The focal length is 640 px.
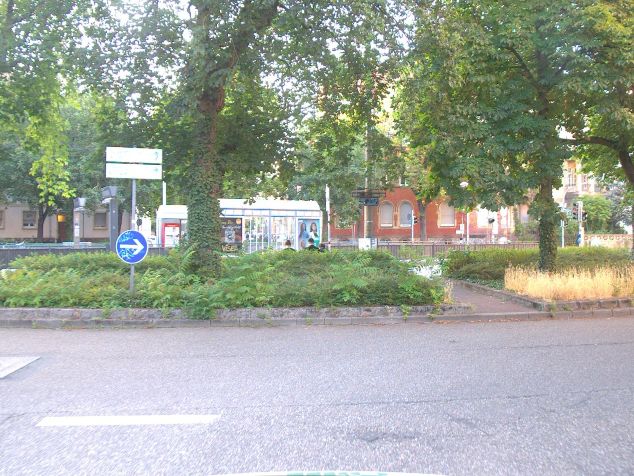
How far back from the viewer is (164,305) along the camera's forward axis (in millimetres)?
11518

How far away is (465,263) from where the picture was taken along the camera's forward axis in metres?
18.8

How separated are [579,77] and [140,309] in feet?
32.1

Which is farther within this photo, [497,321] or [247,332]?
[497,321]

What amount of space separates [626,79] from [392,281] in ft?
19.9

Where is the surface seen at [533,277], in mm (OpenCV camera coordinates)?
(4818, 844, 14315)

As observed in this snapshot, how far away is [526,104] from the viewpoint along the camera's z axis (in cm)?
1535

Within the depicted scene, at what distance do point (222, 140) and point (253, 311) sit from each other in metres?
4.65

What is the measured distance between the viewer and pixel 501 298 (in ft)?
47.8

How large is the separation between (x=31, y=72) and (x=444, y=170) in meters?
9.79

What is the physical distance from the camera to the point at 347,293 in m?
11.9

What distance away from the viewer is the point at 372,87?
53.1 ft

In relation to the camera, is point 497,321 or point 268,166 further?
point 268,166

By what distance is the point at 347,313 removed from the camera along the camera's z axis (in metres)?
11.7

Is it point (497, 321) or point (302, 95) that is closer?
point (497, 321)

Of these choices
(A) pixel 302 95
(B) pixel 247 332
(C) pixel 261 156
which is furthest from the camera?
(A) pixel 302 95

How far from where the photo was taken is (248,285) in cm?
1176

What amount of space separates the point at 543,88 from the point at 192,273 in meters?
9.76

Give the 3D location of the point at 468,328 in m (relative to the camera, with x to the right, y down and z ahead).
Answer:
(2.53, 1.44, 10.74)

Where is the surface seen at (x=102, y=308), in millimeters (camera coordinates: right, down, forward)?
(-3818, 1195, 11317)

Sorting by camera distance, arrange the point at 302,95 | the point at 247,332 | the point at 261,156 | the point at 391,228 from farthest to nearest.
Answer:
the point at 391,228, the point at 302,95, the point at 261,156, the point at 247,332

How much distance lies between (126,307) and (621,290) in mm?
10413

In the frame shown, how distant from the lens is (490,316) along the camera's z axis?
12.2 metres
